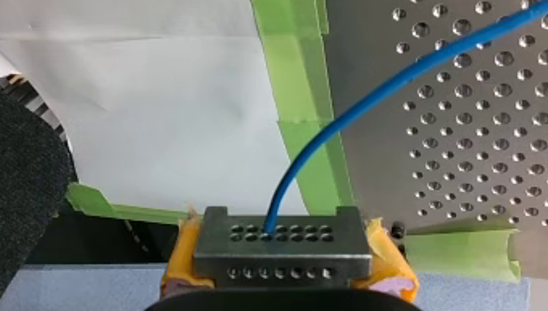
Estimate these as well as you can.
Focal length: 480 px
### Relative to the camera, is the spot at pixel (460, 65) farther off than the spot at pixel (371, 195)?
No

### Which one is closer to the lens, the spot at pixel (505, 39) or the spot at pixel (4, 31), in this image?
The spot at pixel (505, 39)

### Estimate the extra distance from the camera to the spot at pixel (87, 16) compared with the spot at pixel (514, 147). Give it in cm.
6.2 cm

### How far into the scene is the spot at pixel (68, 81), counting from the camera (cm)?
42.2 cm

